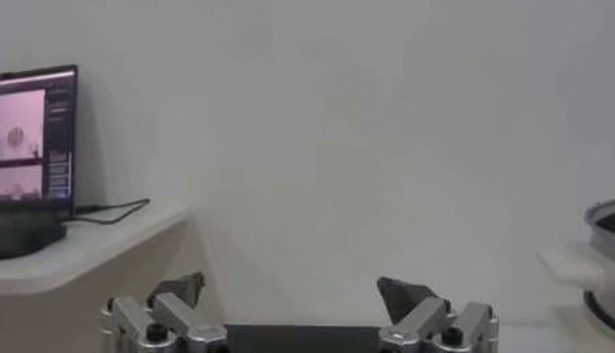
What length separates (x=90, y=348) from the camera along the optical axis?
788 mm

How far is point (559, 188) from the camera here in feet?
2.118

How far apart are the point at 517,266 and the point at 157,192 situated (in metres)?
0.571

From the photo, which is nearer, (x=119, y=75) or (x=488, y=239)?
(x=488, y=239)

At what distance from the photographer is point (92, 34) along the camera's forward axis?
0.745 meters

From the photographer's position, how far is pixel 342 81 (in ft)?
2.234

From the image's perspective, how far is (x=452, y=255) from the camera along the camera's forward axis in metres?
0.677

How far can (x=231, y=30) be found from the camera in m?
0.703

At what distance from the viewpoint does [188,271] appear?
74.8 centimetres

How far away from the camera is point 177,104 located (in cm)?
72.9

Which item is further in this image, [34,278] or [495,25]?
[495,25]

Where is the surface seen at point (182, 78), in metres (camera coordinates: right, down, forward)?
(-0.207, -0.161, 0.724)

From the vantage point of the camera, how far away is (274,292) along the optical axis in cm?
72.7

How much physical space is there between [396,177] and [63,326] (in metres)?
0.652

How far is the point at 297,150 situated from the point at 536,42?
0.364m

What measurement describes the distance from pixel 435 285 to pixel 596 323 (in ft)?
1.046

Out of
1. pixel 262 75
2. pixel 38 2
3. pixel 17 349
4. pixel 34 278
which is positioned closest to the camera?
pixel 34 278

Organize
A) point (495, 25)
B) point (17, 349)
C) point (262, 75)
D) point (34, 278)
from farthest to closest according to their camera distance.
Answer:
point (17, 349), point (262, 75), point (495, 25), point (34, 278)

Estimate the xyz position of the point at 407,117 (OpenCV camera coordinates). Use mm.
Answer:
(145, -86, 671)

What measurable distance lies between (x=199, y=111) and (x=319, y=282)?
33.7 cm

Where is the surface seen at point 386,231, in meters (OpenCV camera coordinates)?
(0.118, 0.082, 0.690)

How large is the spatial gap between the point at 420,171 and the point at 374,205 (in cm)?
8.5

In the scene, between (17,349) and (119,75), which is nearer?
(119,75)
